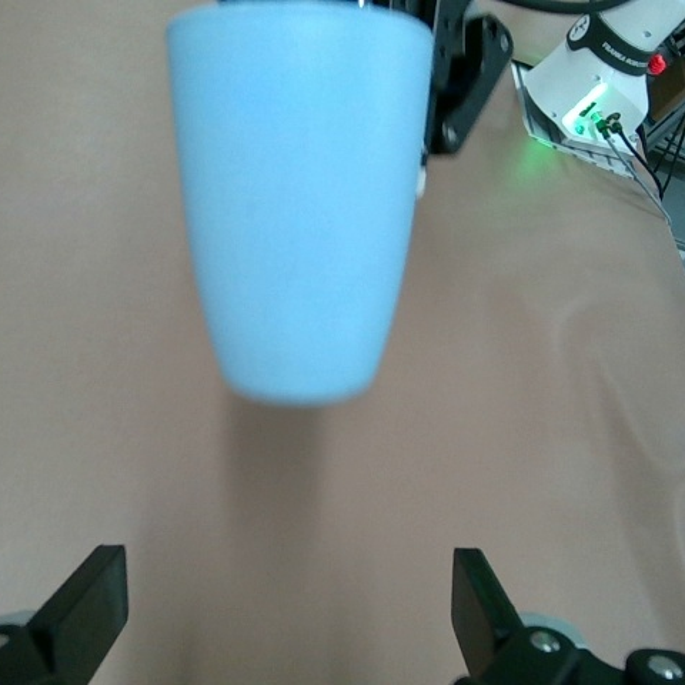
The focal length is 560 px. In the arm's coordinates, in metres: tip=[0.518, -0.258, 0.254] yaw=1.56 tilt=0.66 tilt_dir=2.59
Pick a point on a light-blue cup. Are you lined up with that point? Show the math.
Light-blue cup: at (298, 96)
Where the gripper would land if lowered straight down: (178, 598)
Gap right in the image ≈ -0.016 m (measured parallel to the ground, though from here the point appears right of the landing spot)
Gap up in the image ≈ 0.130 m
Image right, in the arm's axes = (cos(yaw), sin(yaw)) = (cos(1.56), sin(1.56)) = (0.011, 1.000)
Image up, in the arm's axes = (-sin(yaw), cos(yaw)) = (-1.000, 0.011)
Move = gap right × image right + gap up × image up = -0.016 × (0.011, 1.000) + 0.130 × (-1.000, 0.011) = (-0.130, -0.015) m
New position = tip + move = (0.518, -0.258) + (-0.130, -0.015) = (0.388, -0.273) m
Distance to move = √((-0.130)² + (-0.015)²) = 0.131 m
Lined up (within 0.02 m)? 0.131 ≥ 0.02, so no
